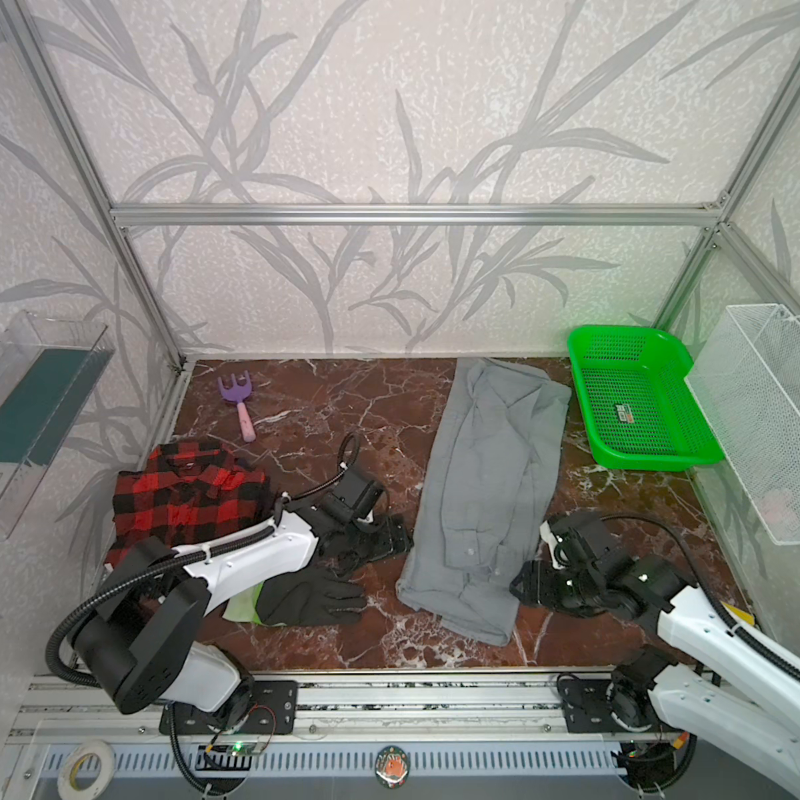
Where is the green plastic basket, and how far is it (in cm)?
(641, 407), 114.4 cm
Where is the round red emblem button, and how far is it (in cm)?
(393, 760), 71.0 cm
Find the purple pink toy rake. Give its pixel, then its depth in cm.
(237, 393), 117.5 cm
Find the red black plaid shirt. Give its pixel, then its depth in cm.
(202, 485), 92.7 cm
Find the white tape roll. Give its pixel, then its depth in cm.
(87, 769), 71.2 cm
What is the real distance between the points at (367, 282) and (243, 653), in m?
0.782
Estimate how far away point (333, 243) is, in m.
1.046
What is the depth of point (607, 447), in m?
0.963
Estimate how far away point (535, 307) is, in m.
1.189
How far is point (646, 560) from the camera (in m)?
0.604
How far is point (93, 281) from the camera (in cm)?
95.9
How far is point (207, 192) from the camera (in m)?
0.958
